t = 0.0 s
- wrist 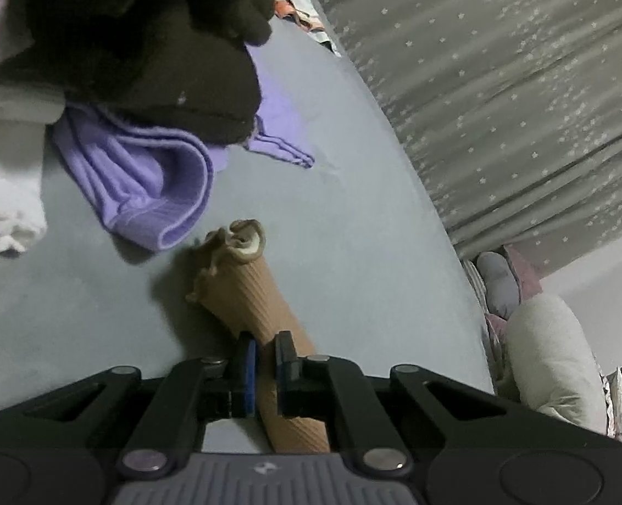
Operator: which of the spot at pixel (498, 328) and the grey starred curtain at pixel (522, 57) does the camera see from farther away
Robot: grey starred curtain at pixel (522, 57)
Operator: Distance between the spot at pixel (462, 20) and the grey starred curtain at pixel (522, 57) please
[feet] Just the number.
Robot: 1.3
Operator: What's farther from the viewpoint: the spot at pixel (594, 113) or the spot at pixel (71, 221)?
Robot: spot at pixel (594, 113)
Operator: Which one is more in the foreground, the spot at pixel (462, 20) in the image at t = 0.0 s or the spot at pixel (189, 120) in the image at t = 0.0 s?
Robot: spot at pixel (189, 120) in the image at t = 0.0 s
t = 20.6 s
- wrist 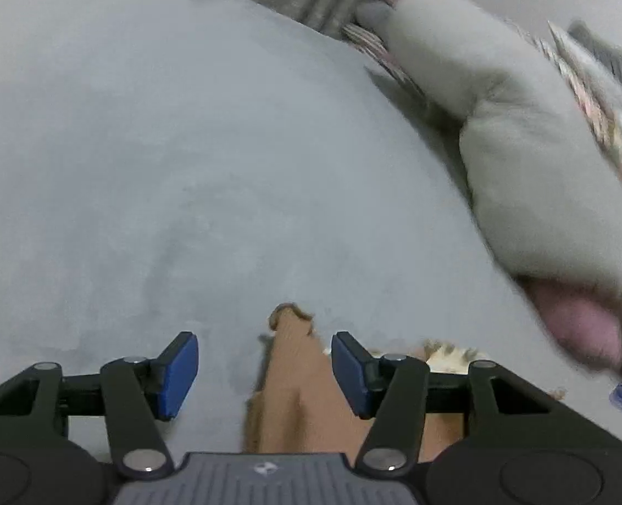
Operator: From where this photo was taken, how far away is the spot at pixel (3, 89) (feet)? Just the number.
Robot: 0.9
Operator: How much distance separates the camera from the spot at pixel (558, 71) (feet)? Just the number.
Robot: 2.0
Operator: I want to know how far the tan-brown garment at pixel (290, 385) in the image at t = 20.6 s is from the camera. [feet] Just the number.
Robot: 0.7
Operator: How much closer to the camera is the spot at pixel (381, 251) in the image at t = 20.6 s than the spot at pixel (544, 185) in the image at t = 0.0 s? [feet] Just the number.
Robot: 5.8
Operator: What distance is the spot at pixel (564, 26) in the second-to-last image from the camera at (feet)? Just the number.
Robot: 5.9
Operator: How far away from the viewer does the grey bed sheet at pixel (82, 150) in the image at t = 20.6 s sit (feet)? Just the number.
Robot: 0.9
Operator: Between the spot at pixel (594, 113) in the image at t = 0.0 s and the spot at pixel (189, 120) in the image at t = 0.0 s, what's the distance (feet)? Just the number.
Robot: 8.6
